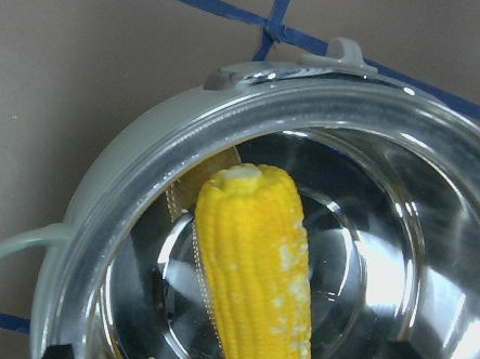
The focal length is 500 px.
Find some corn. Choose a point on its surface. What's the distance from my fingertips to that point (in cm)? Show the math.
Where the fingertips would meet: pixel (223, 354), depth ≈ 16.0 cm
Corn: pixel (250, 233), depth ≈ 23.9 cm
Ahead = object depth - fingertip depth = 23.9 - 16.0 = 7.9 cm
Right of the fingertips ≈ 1.9 cm
Down from the fingertips ≈ -3.0 cm
Straight-line distance = √(ahead² + right² + down²) = √(7.9² + 1.9² + (-3.0)²) = 8.7 cm
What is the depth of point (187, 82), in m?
0.324
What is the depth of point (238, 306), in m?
0.250
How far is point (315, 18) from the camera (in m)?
0.330
